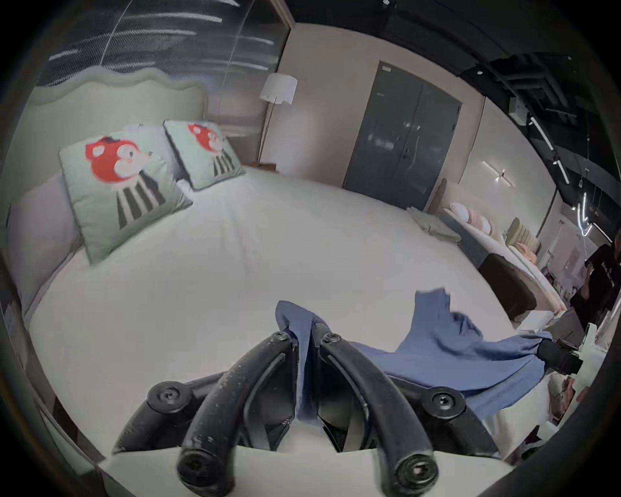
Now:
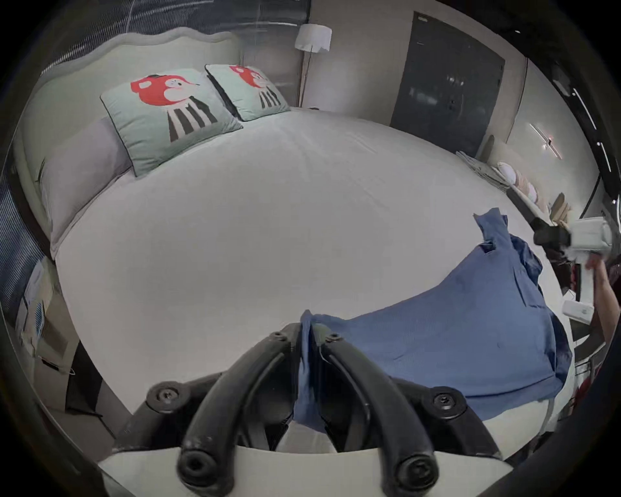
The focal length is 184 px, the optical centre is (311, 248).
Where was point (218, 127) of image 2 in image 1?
[166, 207]
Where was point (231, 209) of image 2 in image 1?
[176, 339]
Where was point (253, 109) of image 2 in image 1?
[206, 177]
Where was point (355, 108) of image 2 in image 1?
[312, 160]
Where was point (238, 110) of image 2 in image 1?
[191, 178]
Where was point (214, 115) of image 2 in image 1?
[163, 195]
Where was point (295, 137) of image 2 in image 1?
[239, 225]
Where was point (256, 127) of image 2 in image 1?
[205, 204]
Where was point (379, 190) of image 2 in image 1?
[311, 304]
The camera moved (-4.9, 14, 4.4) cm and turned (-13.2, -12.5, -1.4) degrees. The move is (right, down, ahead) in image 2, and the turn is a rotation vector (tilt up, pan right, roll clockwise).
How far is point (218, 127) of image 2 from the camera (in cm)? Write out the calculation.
Match in image 1: (166, 207)
Lens distortion: too large to triangulate
Depth ~ 46.2 cm
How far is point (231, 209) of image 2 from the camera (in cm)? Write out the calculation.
Match in image 1: (176, 339)
Lens distortion: too large to triangulate
Depth ~ 24.9 cm
